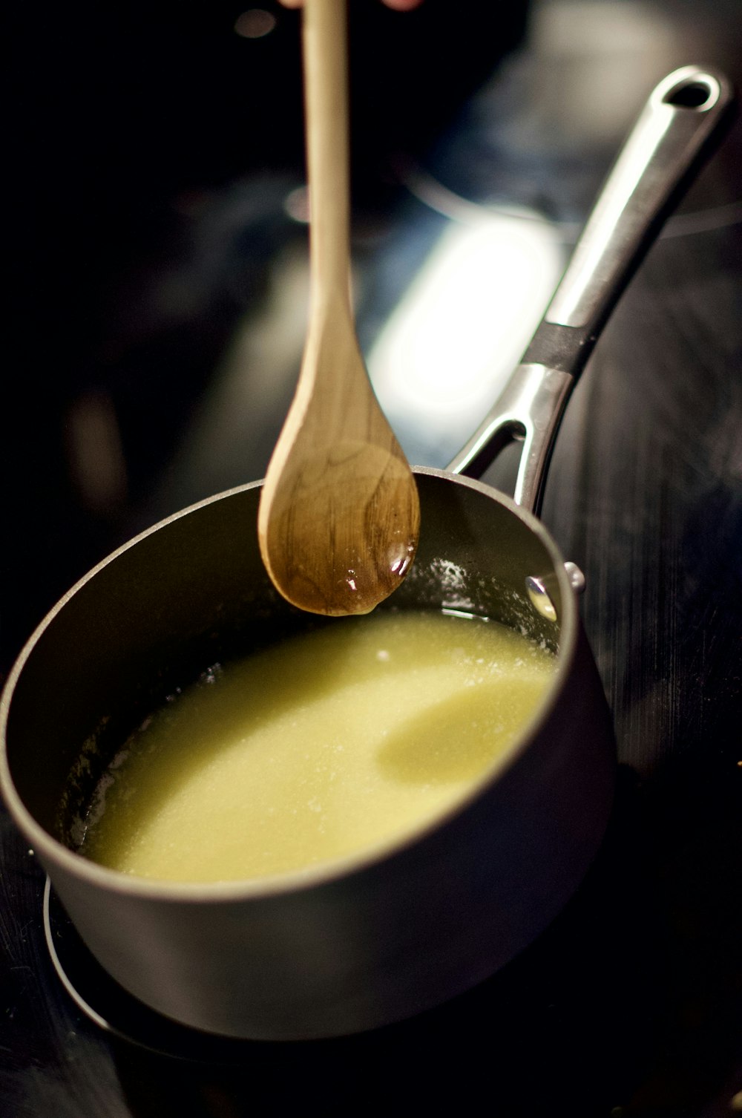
From the viewpoint of this photo, the yellow melted butter @ (316, 747) is 0.477 metres away.
Between point (90, 386) and point (669, 626), the one that lies farther from the camera is point (90, 386).
Of point (90, 32) and point (738, 703), the one in front from the camera's view is point (738, 703).
Looking through the camera, the saucepan handle @ (602, 271) is about 0.482 metres away.
The 3D distance between the yellow melted butter @ (316, 747) and the saucepan handle @ (602, 271) comes to 0.174 metres.
